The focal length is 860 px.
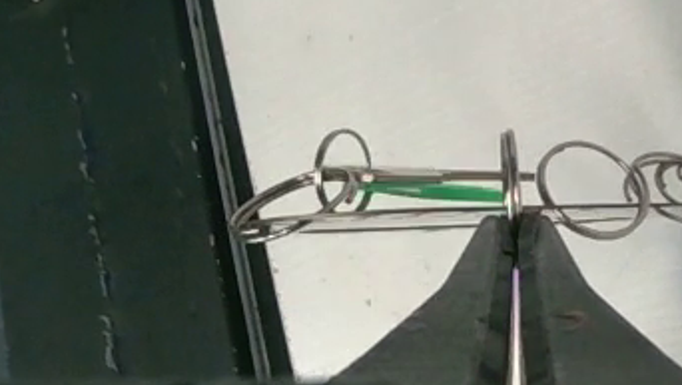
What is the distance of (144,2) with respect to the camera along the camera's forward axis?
1.435 feet

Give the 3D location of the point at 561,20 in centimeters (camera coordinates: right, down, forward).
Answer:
(8.3, -6.5, 31.5)

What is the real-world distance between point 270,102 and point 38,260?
147 mm

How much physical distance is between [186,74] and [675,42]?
0.23 metres

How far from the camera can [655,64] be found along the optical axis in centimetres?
29.4

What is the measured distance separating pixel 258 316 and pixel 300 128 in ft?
0.27

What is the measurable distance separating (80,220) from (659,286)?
0.908 feet

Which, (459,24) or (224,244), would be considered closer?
(459,24)

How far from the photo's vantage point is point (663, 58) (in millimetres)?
292

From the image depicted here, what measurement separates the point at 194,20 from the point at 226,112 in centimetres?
5.2

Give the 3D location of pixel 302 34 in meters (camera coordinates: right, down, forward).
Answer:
(-0.016, -0.069, 0.382)

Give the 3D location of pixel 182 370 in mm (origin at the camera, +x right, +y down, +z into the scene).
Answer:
(-65, 76, 398)

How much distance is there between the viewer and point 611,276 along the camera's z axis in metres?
0.30

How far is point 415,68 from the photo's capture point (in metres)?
0.35

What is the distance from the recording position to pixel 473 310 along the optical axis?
100 millimetres

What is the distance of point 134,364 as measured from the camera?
0.41 metres

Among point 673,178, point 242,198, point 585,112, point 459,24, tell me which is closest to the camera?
point 673,178

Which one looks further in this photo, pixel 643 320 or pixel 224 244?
pixel 224 244

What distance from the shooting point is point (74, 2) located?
1.518ft

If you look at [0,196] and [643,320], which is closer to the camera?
[643,320]

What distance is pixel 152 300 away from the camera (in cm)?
41.2

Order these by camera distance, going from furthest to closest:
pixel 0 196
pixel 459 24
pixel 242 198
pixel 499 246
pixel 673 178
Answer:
pixel 0 196 → pixel 242 198 → pixel 459 24 → pixel 673 178 → pixel 499 246

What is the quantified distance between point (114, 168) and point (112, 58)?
0.05 meters
